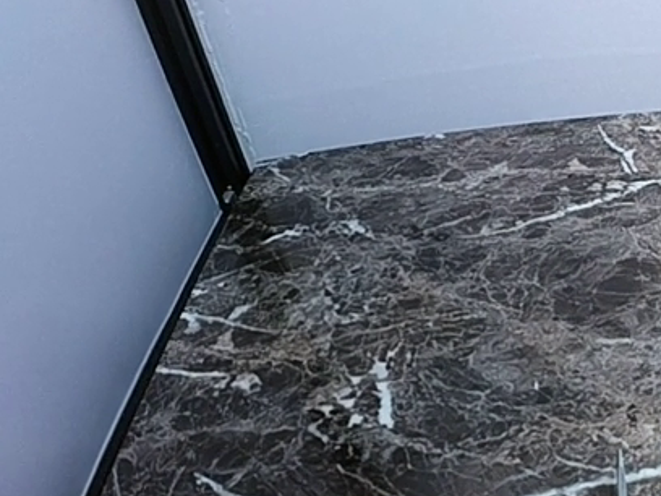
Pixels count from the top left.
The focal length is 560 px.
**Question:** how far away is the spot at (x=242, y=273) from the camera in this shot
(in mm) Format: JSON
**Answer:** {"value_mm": 349}

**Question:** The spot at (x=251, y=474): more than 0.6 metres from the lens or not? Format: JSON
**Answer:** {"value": false}

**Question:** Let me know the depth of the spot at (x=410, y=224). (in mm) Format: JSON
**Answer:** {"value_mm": 342}

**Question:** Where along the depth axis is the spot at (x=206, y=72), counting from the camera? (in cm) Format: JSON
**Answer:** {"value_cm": 45.6}

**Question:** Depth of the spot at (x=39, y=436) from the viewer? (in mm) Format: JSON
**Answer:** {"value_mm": 260}

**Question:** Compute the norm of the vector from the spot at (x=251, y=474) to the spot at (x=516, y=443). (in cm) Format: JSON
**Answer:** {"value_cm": 11.3}

